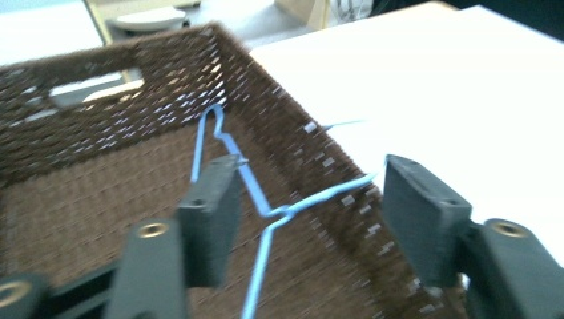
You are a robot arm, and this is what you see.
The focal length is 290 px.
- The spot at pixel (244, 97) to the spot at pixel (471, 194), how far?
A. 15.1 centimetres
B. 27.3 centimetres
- B
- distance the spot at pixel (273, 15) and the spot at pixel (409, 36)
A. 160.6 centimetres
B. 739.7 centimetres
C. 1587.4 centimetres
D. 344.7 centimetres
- A
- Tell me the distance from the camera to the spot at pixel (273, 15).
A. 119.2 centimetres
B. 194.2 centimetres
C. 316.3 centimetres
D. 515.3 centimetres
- B
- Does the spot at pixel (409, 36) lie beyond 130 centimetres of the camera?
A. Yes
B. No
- B
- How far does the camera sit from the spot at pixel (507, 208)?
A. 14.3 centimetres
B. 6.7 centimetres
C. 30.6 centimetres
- C
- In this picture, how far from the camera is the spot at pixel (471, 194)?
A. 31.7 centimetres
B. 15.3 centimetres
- A
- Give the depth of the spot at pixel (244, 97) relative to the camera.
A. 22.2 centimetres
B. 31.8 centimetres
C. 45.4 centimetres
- B
